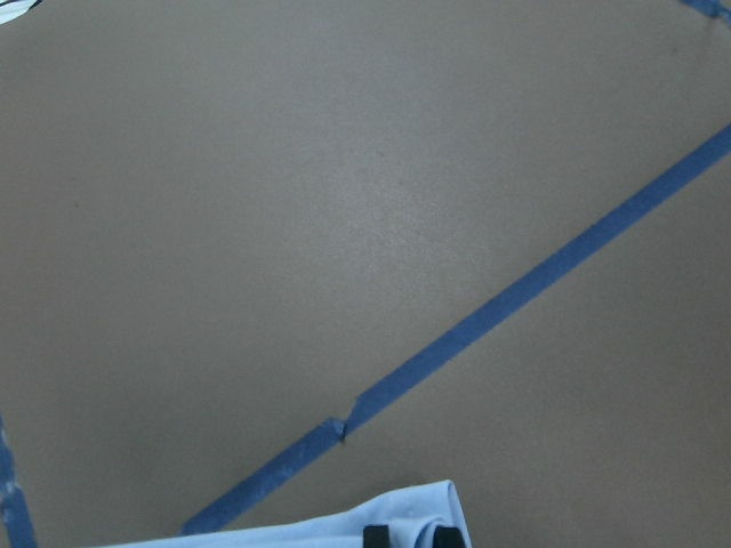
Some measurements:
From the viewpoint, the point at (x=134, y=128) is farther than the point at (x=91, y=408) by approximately 8 cm.
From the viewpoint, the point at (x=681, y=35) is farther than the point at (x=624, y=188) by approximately 3 cm.
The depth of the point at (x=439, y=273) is 23 cm.
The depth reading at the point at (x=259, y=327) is 23 cm.
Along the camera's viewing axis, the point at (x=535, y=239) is 23 cm out.
